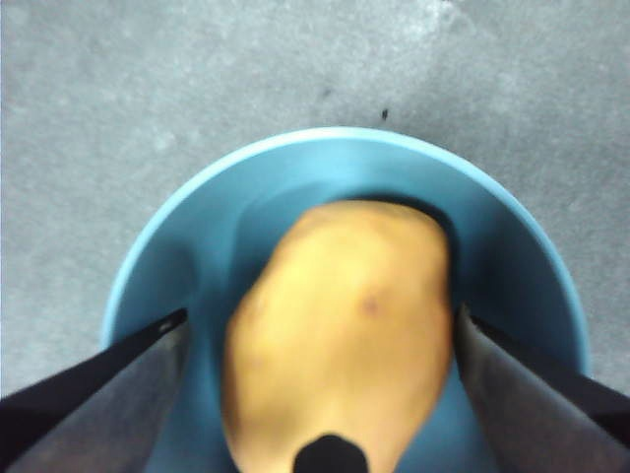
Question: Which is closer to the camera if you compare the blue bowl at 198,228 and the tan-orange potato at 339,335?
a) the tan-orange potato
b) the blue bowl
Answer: a

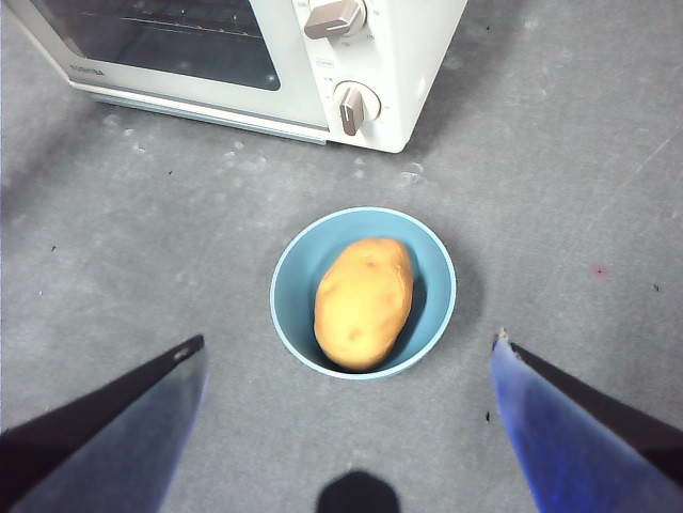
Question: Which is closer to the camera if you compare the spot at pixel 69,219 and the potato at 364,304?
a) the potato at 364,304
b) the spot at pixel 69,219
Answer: a

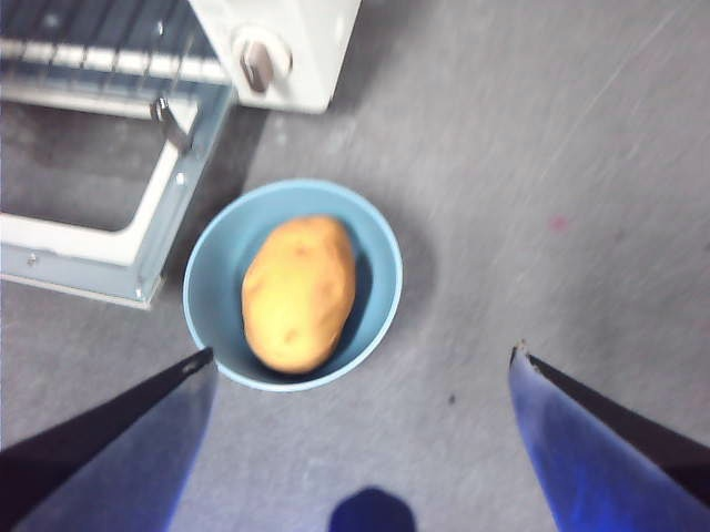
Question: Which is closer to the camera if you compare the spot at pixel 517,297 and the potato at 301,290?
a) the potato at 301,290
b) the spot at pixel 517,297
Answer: a

